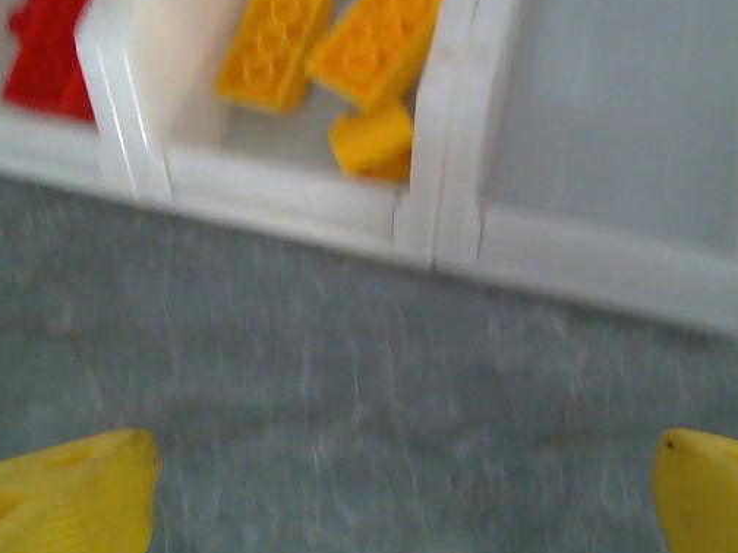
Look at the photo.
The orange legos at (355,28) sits 223 millimeters from the camera.
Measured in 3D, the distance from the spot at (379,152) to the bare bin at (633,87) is 114 millimeters.
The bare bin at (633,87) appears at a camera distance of 232 millimeters.
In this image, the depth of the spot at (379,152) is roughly 215 millimeters.
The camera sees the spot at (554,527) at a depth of 210 millimeters.
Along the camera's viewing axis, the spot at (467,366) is 226 millimeters out.
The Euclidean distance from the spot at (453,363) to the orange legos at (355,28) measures 139 millimeters.
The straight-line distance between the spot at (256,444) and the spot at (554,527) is 119 millimeters.
